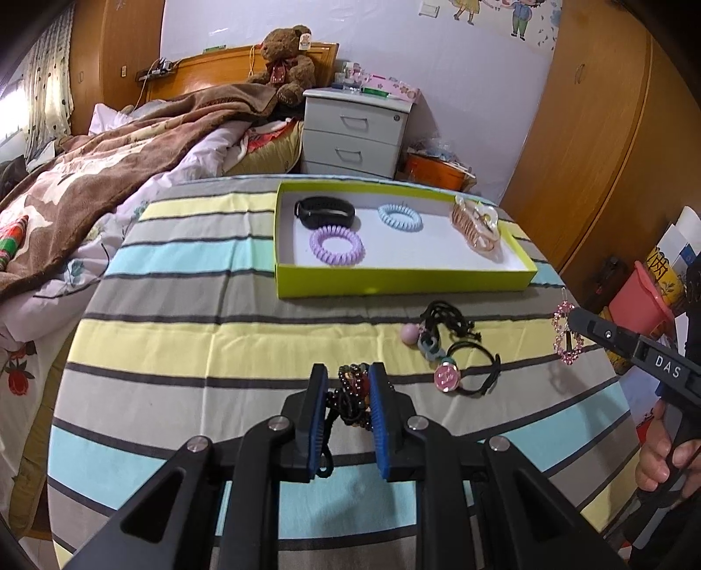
- Tell me whether the spot at [468, 243] is closer to the camera than the spot at [348, 480].
- no
- Now determine: the spot at [400, 220] or the spot at [342, 505], which is farther from the camera?
- the spot at [400, 220]
- Of the spot at [451, 437] and the spot at [373, 234], which sits deeper in the scene?
- the spot at [373, 234]
- Quick check: how far is the spot at [342, 505] from the spot at [373, 234]? (in millimeters)
- 254 mm
- How far is the spot at [210, 237] from me, looking through this camera? (in millimeters)
- 252 mm
